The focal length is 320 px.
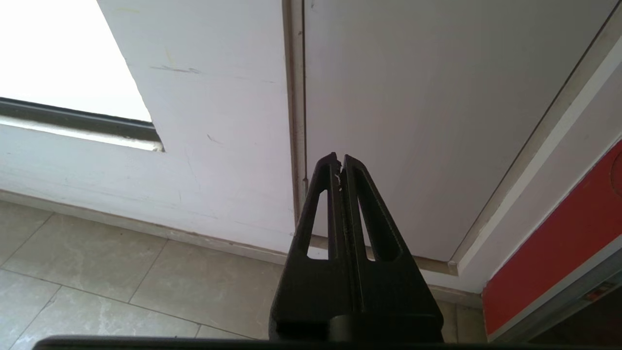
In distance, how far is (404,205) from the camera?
914 millimetres

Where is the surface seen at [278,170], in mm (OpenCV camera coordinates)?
(-95, -18, 889)

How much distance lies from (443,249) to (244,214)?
67.1cm

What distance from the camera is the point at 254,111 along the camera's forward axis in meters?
0.756

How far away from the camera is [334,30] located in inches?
23.85

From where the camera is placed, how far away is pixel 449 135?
0.711m

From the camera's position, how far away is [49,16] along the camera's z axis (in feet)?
2.598

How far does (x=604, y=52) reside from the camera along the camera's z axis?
52.5 centimetres

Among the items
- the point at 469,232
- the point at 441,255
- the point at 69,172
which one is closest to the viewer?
the point at 469,232

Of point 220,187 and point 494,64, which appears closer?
point 494,64

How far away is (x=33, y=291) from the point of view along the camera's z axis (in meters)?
1.187

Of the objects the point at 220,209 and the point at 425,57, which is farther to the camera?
the point at 220,209

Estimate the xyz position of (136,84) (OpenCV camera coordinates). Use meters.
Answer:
(-0.436, -0.231, 0.781)

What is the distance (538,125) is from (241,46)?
0.632 m

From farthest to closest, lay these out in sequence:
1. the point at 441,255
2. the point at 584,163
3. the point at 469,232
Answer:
1. the point at 441,255
2. the point at 469,232
3. the point at 584,163

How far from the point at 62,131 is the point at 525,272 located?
1.432m

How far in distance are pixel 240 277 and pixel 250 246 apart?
12.8cm

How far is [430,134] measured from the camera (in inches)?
28.36

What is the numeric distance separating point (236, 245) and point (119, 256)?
49.7 cm

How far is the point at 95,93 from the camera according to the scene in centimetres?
94.4

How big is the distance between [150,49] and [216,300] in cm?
87.8

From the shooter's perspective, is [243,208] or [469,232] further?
[243,208]

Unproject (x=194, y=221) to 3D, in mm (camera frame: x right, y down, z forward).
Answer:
(-453, 170, 1211)
